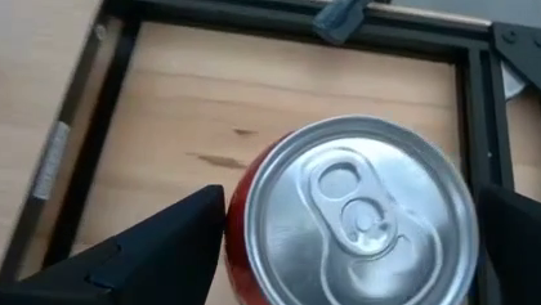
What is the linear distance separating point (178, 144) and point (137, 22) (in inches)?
3.15

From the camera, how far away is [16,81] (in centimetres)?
20.0

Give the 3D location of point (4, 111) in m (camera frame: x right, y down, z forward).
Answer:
(-0.115, -0.018, 0.195)

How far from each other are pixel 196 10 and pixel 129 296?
0.212 m

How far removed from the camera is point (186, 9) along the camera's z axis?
0.249m

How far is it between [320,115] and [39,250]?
0.152 metres

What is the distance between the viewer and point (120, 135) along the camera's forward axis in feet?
0.780

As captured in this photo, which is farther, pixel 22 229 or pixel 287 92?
pixel 287 92

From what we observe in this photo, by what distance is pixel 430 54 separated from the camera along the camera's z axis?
254 mm

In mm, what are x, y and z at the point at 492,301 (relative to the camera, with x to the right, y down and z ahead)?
(108, 73, 195)

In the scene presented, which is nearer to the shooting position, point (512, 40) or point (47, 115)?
point (47, 115)

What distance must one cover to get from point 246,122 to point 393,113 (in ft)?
0.287

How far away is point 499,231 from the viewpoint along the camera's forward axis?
0.093 metres

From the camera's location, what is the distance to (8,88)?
0.199 metres

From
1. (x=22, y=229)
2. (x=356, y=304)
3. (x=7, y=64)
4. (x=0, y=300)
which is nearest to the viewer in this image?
(x=0, y=300)

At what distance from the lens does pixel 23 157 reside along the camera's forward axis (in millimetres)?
187

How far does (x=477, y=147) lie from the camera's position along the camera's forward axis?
222mm

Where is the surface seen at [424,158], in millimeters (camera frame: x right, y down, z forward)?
(35, 1, 92)

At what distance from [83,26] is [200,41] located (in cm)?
6.7

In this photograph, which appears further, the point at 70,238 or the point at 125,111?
the point at 125,111

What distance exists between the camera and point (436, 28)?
0.817ft

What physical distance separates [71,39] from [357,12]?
15.2 centimetres

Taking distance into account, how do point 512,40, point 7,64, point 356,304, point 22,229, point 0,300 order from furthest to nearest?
point 512,40
point 7,64
point 22,229
point 356,304
point 0,300
